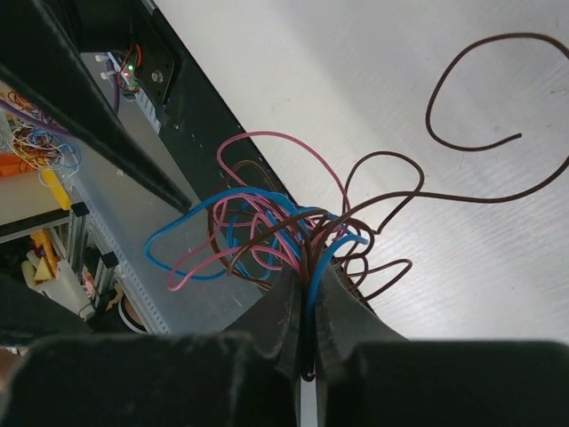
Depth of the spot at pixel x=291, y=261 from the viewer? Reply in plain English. The spot at pixel x=291, y=261 appears at a camera distance of 129 mm.
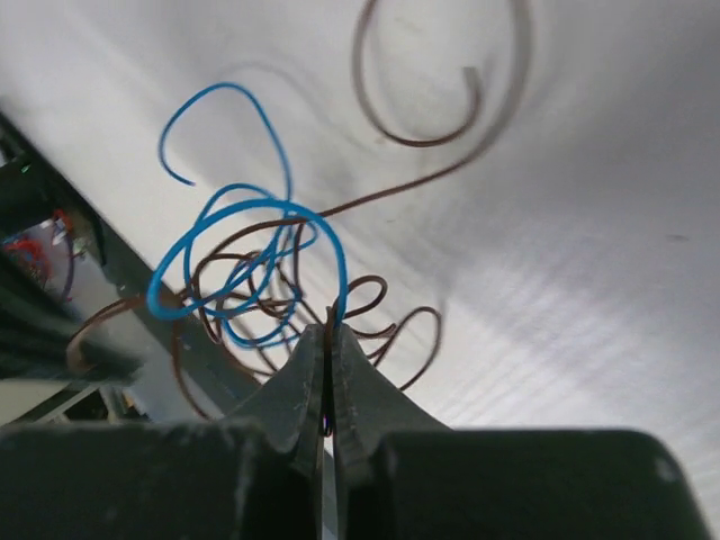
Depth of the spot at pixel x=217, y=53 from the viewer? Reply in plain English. The spot at pixel x=217, y=53 appears at a camera distance of 189 mm.
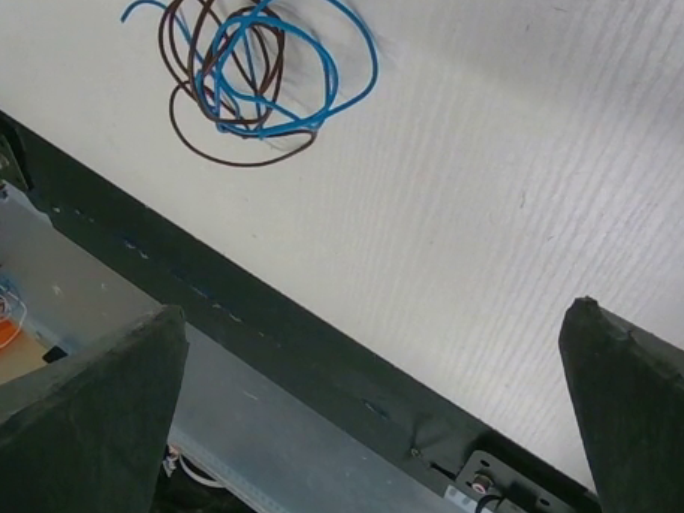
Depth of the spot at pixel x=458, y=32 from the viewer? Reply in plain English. The spot at pixel x=458, y=32 appears at a camera distance of 208 mm.
